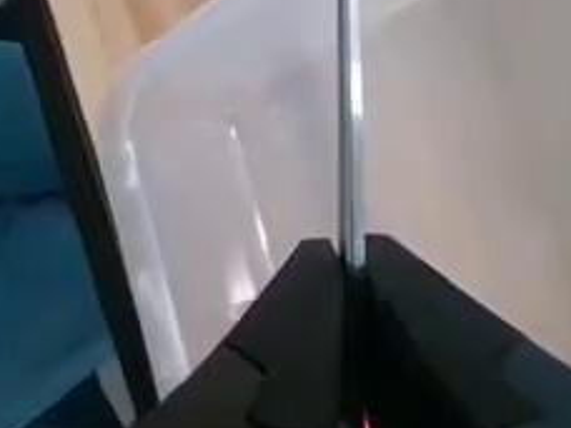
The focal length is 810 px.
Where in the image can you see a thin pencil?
(346, 78)

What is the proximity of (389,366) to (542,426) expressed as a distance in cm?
2.3

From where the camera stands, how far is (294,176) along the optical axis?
0.189 meters

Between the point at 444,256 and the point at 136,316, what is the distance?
0.112 m

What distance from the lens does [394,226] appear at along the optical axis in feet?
0.562

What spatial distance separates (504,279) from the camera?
0.155m

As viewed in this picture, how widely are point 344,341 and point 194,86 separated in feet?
0.438

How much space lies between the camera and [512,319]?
0.510ft

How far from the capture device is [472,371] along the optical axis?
7.0 centimetres

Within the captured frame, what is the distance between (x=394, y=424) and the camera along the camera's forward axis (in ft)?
0.269

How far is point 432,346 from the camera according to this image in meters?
0.075

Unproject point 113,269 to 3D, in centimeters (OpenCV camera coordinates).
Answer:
(-5.2, 1.6, 25.0)

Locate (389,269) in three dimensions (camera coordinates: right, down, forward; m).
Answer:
(0.012, 0.006, 0.094)

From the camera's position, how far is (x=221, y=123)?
20.4 centimetres
